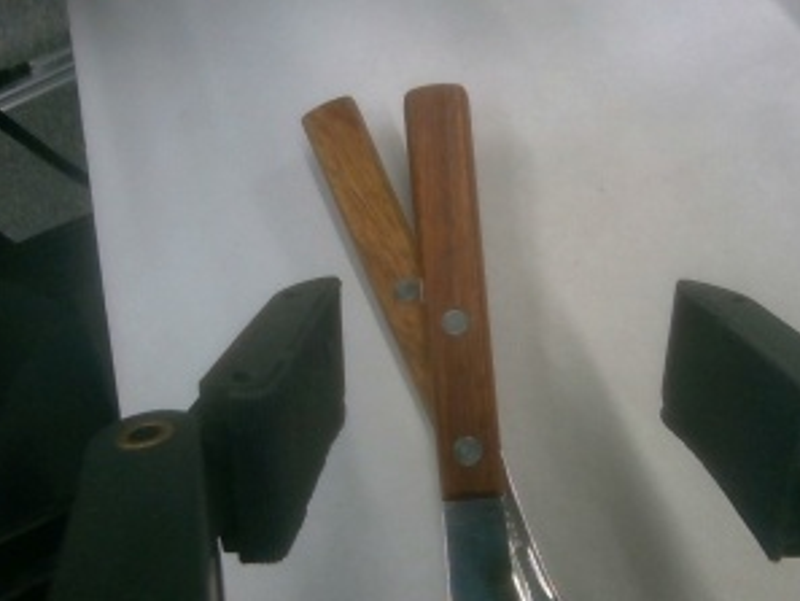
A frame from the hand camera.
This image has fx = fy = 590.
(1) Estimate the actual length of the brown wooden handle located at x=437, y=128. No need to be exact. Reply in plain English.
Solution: That's around 4 inches.
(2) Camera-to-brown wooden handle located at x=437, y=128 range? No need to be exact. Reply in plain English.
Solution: Somewhere near 6 inches.
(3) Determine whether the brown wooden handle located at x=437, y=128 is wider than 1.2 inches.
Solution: no
